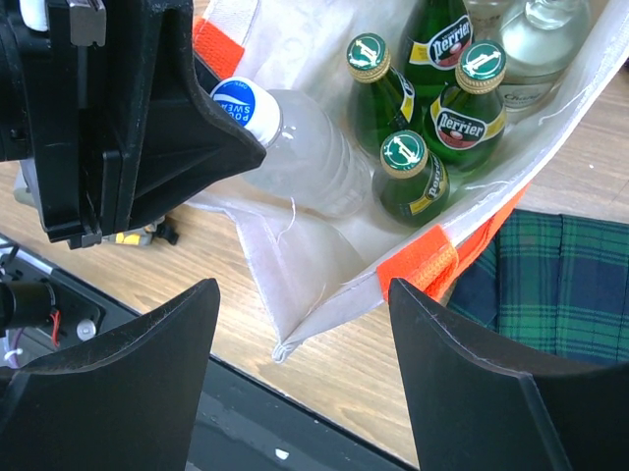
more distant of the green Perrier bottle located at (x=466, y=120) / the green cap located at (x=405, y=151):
green Perrier bottle
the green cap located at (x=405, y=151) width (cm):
2.6
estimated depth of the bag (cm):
25.6
